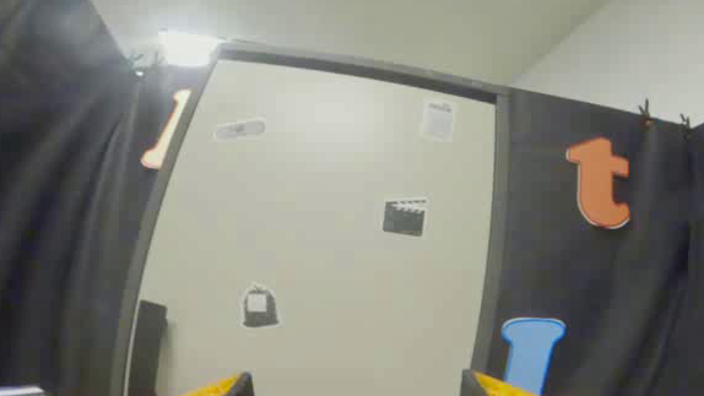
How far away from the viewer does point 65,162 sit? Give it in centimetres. Point 65,162 lies at roughly 81.9 cm from the camera.
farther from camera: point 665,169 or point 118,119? Of point 665,169 and point 118,119, the camera is farther from point 118,119.
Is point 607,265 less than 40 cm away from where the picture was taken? No.
